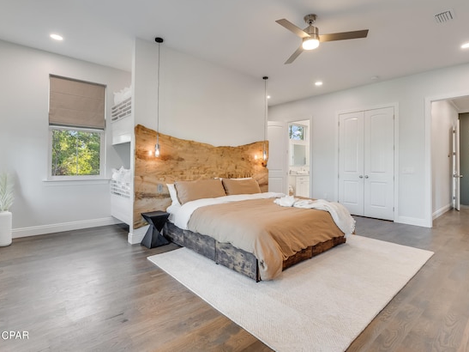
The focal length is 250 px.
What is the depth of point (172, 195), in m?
3.893
